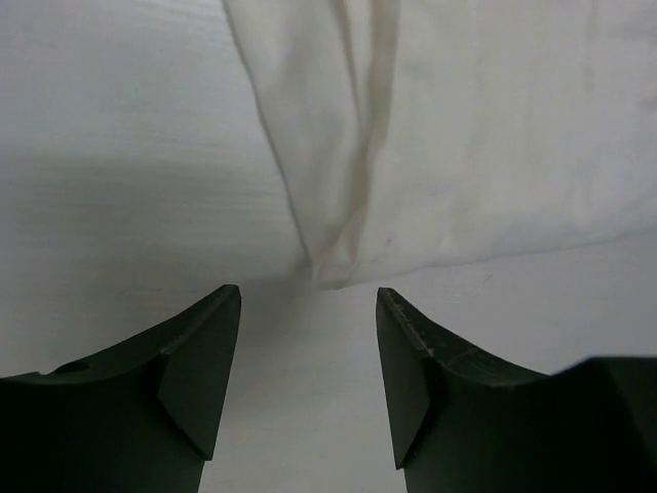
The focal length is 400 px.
1. Work out how far the spot at pixel x=201, y=464 is from the camera's viewpoint.
I'd say 10.7 cm.
2. Which has more distance from the camera: the spot at pixel x=276, y=352 or the spot at pixel x=88, y=262?
The spot at pixel x=276, y=352 lies farther out.
3. Find the distance between the spot at pixel x=277, y=243 and the camera.
Looks like 18.4 cm.
4. what is distance of the spot at pixel x=550, y=66 to the camera
The depth is 20.5 cm.
